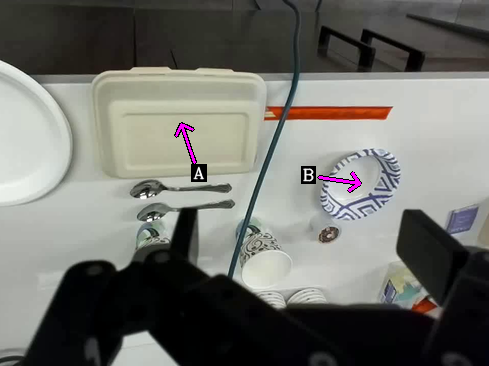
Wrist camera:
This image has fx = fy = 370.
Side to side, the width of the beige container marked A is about 14.2 centimeters.
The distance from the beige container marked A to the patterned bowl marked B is 37.3 centimeters.
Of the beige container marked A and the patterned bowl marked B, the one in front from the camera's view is the beige container.
